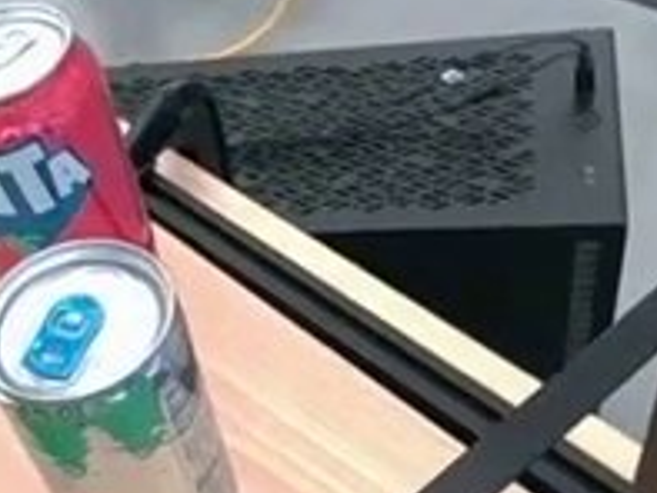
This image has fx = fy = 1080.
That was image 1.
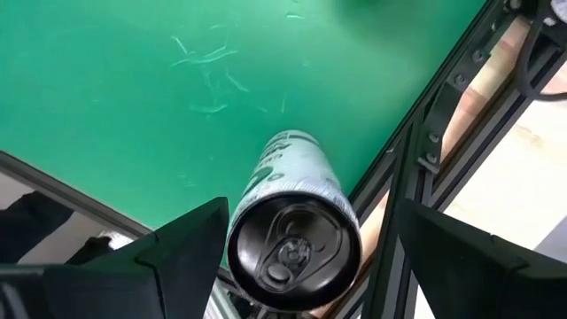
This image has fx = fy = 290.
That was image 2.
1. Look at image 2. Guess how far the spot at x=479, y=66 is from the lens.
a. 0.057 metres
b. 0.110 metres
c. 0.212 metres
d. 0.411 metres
c.
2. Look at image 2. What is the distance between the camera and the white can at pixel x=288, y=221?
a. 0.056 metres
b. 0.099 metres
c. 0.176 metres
b.
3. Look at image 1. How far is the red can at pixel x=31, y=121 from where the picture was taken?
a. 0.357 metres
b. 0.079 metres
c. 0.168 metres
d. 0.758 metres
a.
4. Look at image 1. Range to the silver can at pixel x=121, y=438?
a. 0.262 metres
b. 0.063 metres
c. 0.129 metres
a.
